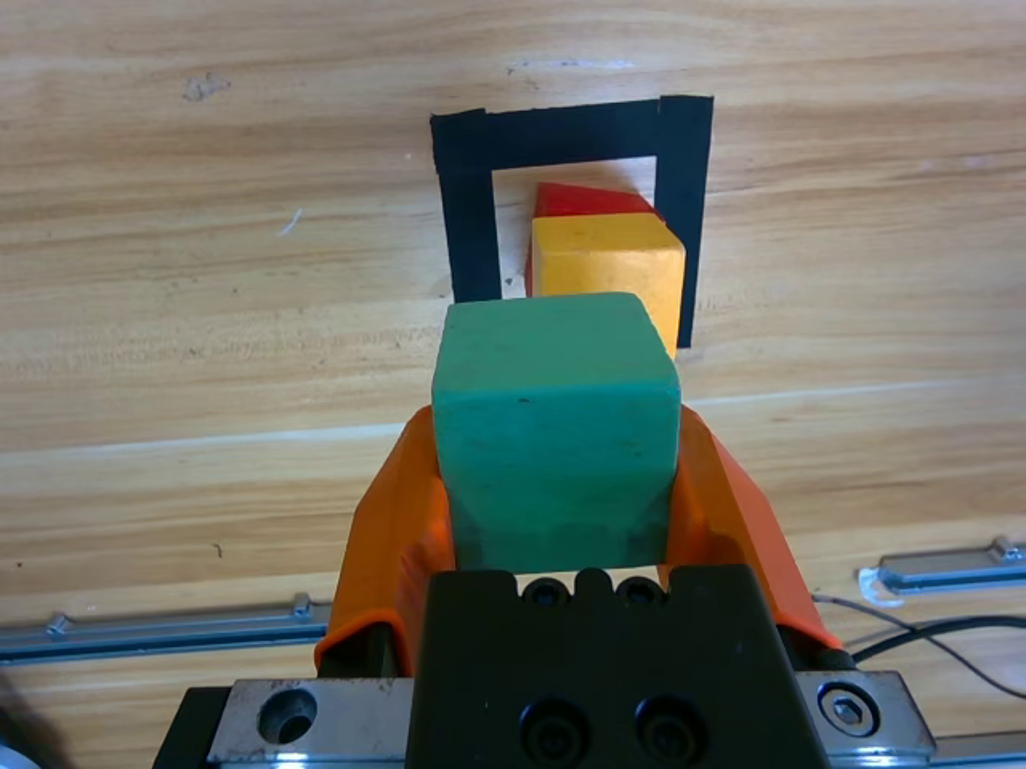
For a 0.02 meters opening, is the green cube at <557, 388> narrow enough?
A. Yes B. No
B

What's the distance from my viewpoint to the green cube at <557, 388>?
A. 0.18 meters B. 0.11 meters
B

